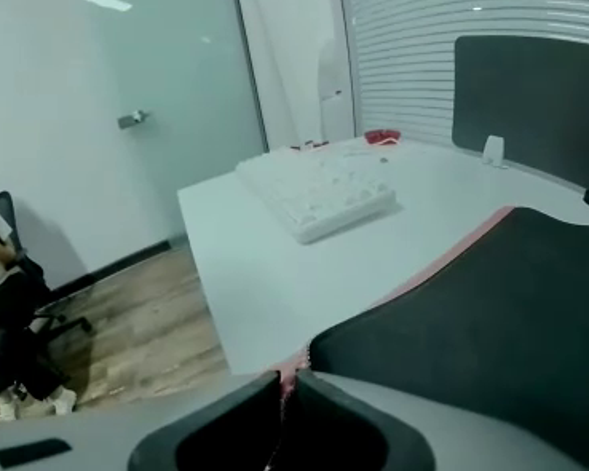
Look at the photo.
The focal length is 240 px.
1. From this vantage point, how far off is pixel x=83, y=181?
Pixel x=83, y=181 sits about 118.2 centimetres away.
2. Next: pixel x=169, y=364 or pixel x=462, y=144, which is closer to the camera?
That's pixel x=462, y=144.
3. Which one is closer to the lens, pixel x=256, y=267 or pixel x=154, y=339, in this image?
Pixel x=256, y=267.
